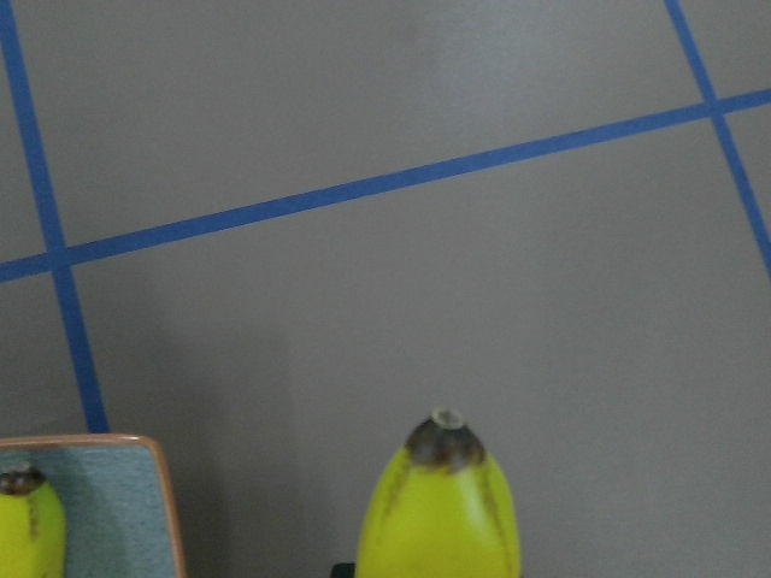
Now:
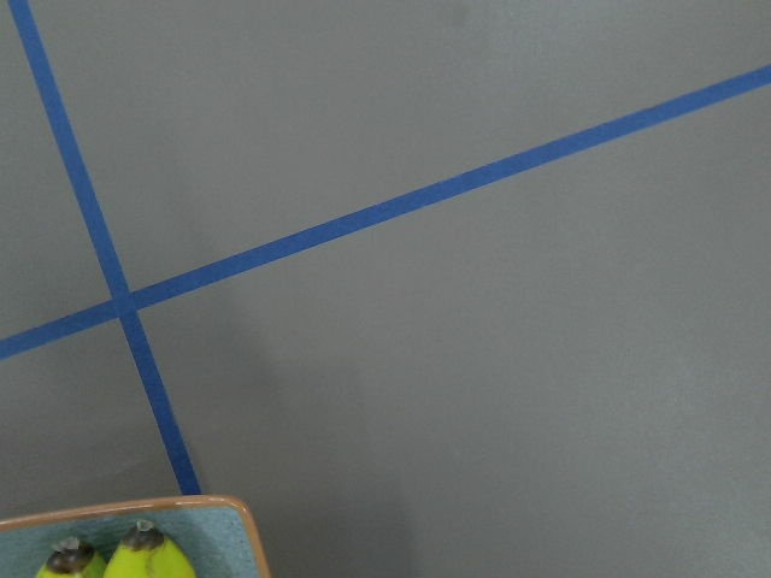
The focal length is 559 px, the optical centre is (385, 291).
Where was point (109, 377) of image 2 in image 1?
[31, 331]
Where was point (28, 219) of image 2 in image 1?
out of view
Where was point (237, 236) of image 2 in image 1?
[183, 202]
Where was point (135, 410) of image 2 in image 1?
[55, 366]
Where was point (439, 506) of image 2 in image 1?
hidden
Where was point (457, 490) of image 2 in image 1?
hidden
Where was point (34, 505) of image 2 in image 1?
out of view
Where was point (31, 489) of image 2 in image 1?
out of view
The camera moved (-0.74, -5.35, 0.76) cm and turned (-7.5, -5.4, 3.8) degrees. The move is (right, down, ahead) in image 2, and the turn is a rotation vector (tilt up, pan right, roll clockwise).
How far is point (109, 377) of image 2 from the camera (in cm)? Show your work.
Same point in image 1: (31, 331)
Lens distortion: small
Without the rotation = (31, 331) rotated by (7.5, 5.4, -3.8) degrees = (103, 278)
Disparity in y = 278 - 377 = -99 px
Pixels from centre = 278 - 291 = -13 px
Depth = (focal length · move down - pixels from centre · move ahead) / disparity = (559 · (-5.35) - (-13) · 0.76) / (-99) = (-2990.65 - (-9.88)) / (-99) = -2980.77 / (-99) = 30.1 cm
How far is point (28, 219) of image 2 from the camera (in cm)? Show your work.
Same point in image 1: out of view, so can't triangulate
Depth by eye ≈ 30.0 cm
